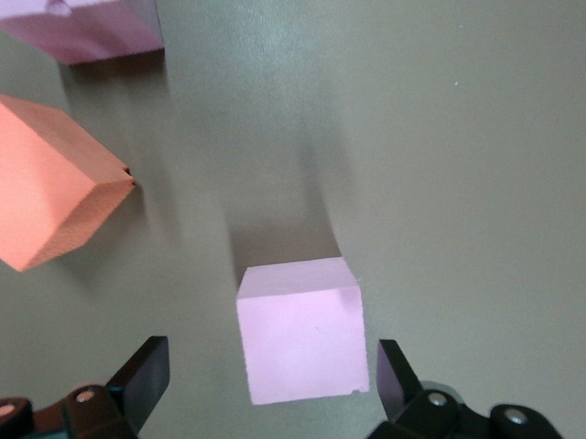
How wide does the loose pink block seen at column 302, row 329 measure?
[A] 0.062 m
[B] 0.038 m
[A]
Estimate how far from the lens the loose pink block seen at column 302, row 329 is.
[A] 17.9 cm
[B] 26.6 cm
[A]
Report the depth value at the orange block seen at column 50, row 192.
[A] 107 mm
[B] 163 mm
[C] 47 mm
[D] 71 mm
[B]
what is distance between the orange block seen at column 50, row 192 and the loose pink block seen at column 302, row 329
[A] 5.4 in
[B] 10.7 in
[A]
